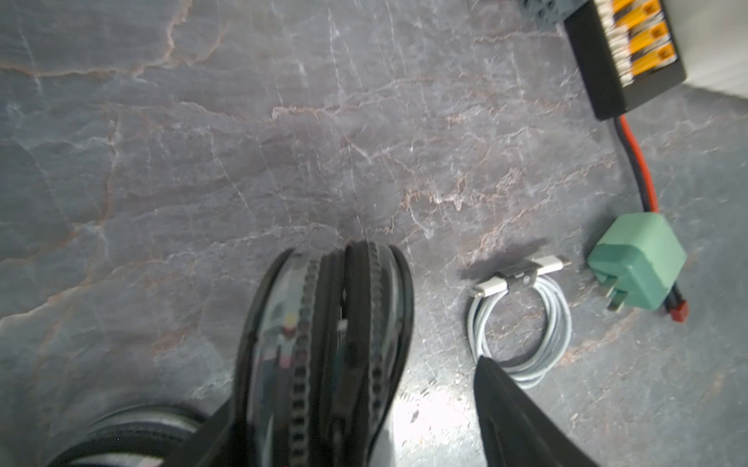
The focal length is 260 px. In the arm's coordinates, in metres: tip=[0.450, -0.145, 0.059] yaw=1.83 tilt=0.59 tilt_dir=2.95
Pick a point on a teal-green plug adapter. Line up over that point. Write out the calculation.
Teal-green plug adapter: pixel (637, 263)
Spot straight below the gripper: (353, 332)
Offset right in the picture ≈ 0.168 m
Offset up in the picture ≈ 0.032 m
Picture right, in the arm's axes = (cos(yaw), sin(yaw)) = (cos(1.83), sin(1.83)) = (-0.256, 0.967)
Picture up, in the arm's axes = (-sin(yaw), cos(yaw)) = (-0.967, -0.256)
Move = offset right × picture right + offset up × picture up = 0.168 × (-0.256, 0.967) + 0.032 × (-0.967, -0.256) = (-0.074, 0.154) m
Target = tip + move = (0.450, -0.145) + (-0.074, 0.154) = (0.376, 0.009) m
Distance to move = √((-0.074)² + 0.154²) = 0.171 m
Lined up to begin with (within 0.02 m)? 0.171 ≥ 0.02, so no
